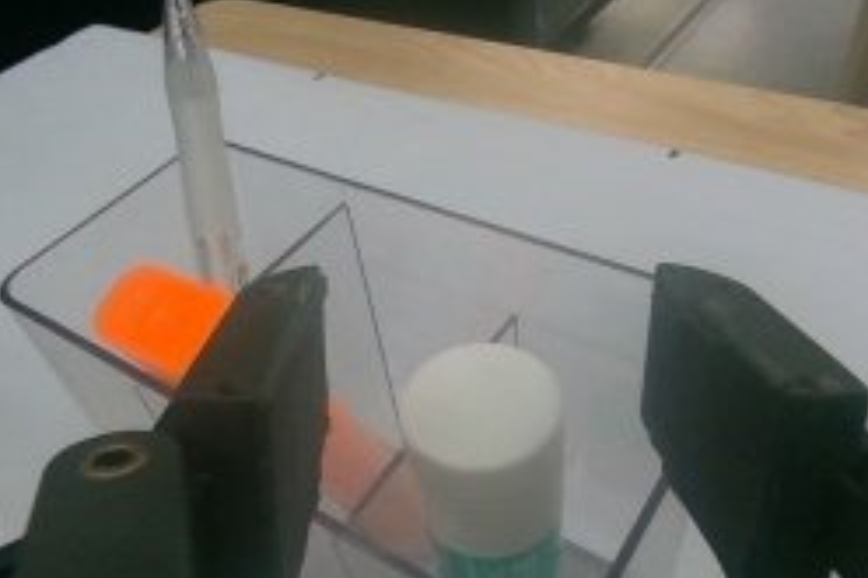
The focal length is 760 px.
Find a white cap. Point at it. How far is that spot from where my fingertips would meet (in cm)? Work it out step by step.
Where the fingertips would meet: at (493, 376), depth ≈ 11.2 cm
White cap: at (481, 397), depth ≈ 11.7 cm
Forward = object depth - fingertip depth = 11.7 - 11.2 = 0.5 cm
Right of the fingertips ≈ -0.1 cm
Down from the fingertips ≈ 0.3 cm
Straight-line distance = √(forward² + right² + down²) = √(0.5² + (-0.1)² + 0.3²) = 0.6 cm
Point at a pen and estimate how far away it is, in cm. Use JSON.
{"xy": [190, 64], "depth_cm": 16.5}
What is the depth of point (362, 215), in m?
0.163
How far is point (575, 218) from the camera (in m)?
0.307
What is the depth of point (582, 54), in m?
1.873
